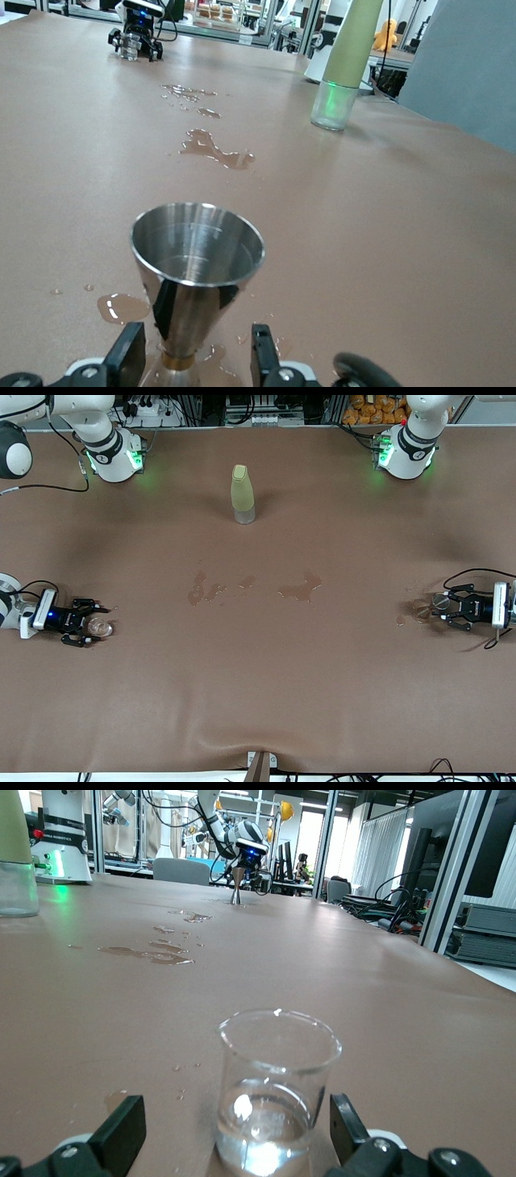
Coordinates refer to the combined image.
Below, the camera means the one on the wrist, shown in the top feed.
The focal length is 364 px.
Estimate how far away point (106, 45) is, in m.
1.104
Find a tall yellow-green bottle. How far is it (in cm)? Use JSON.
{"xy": [344, 59], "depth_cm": 64.8}
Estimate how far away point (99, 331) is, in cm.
22.9
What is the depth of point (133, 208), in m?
0.356
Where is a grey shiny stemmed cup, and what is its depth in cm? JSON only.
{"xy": [193, 269], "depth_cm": 14.6}
